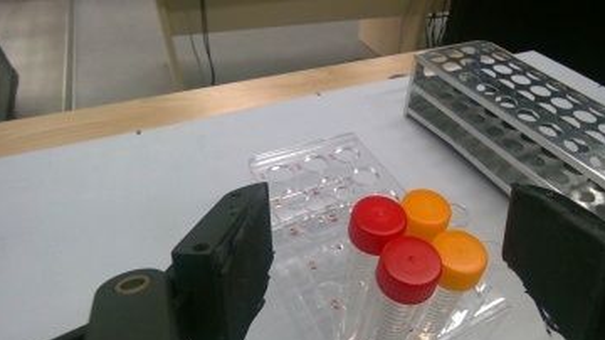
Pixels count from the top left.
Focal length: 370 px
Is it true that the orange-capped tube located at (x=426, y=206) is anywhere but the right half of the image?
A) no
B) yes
A) no
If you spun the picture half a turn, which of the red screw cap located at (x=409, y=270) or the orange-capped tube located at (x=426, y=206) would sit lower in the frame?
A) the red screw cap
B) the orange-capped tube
B) the orange-capped tube
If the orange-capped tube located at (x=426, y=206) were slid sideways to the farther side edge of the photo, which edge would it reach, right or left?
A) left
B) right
A) left
